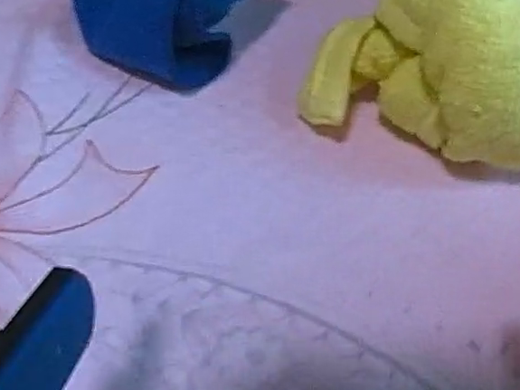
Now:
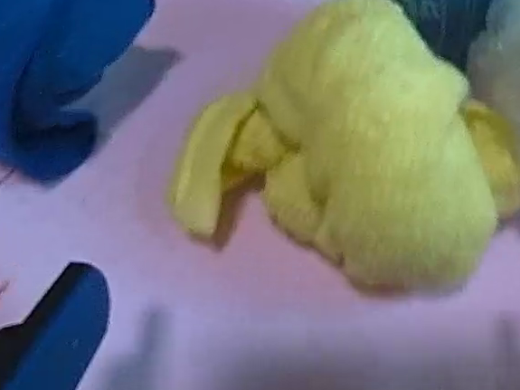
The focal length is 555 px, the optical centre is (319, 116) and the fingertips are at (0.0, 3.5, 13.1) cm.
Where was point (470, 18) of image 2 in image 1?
out of view
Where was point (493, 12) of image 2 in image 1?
out of view
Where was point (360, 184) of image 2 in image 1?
[470, 67]
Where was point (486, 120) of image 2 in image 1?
out of view
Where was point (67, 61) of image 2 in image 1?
out of view
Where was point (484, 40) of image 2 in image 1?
out of view
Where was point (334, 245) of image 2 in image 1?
[438, 129]
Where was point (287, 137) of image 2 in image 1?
[404, 45]
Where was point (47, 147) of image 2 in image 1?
[191, 61]
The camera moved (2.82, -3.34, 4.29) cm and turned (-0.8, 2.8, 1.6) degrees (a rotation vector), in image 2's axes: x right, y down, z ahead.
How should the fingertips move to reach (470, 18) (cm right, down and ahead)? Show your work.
Match in image 1: out of view, so can't triangulate
Depth ~ 17.1 cm
Right of the camera ~ 4.8 cm
Down from the camera ~ -3.1 cm
Offset = (right, down, depth) - fingertips = (4.8, -3.1, 17.1) - (0.0, 3.5, 13.1) = (4.8, -6.6, 4.0) cm
Would the fingertips close on that exact spot? no
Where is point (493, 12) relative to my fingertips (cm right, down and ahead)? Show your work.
Match in image 1: out of view, so can't triangulate
Depth ~ 16.2 cm
Right of the camera ~ 5.3 cm
Down from the camera ~ -3.2 cm
Offset = (right, down, depth) - fingertips = (5.3, -3.2, 16.2) - (0.0, 3.5, 13.1) = (5.3, -6.7, 3.1) cm
Would the fingertips close on that exact spot? no
